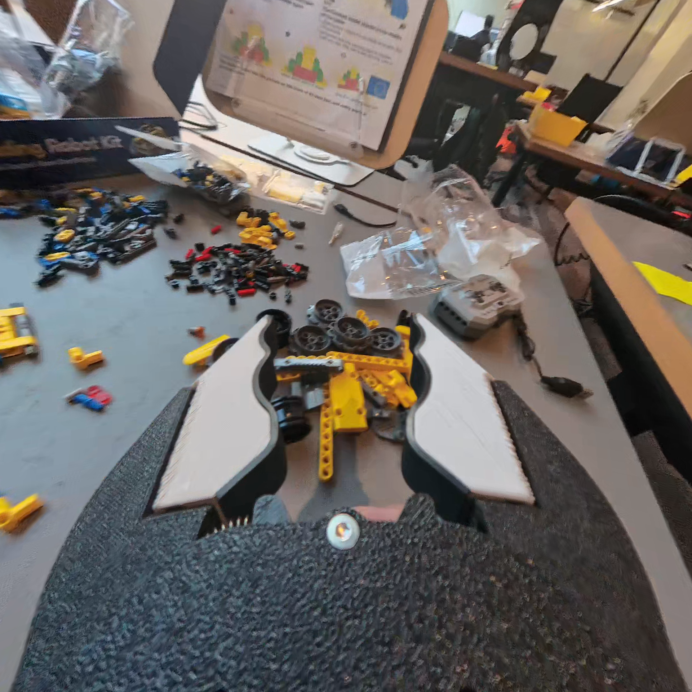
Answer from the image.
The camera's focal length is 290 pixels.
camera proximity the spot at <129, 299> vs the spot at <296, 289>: The spot at <129, 299>
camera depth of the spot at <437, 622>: 42 mm
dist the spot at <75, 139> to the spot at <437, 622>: 493 mm
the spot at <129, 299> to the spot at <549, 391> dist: 402 mm
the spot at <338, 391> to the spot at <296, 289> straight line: 138 mm
